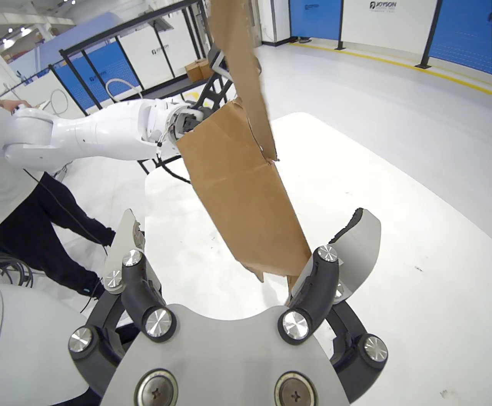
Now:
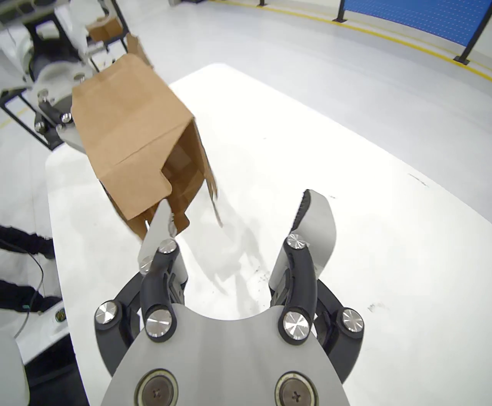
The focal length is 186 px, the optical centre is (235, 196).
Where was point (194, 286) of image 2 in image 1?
hidden
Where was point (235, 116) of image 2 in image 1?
[316, 165]
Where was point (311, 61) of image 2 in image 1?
[387, 105]
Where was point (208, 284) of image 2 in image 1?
hidden
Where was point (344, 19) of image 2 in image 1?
[428, 65]
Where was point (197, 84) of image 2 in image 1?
[280, 129]
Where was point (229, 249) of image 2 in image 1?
hidden
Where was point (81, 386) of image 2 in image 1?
hidden
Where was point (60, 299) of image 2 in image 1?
hidden
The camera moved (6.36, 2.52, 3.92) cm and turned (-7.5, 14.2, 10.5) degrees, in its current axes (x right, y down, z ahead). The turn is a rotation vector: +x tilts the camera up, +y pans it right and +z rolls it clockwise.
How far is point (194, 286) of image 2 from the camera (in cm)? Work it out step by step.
Same point in image 1: hidden, so can't triangulate
Depth ≈ 26.1 cm
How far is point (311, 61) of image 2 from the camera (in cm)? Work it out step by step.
Same point in image 1: (387, 105)
Lens distortion: too large to triangulate
Depth ≈ 163.8 cm
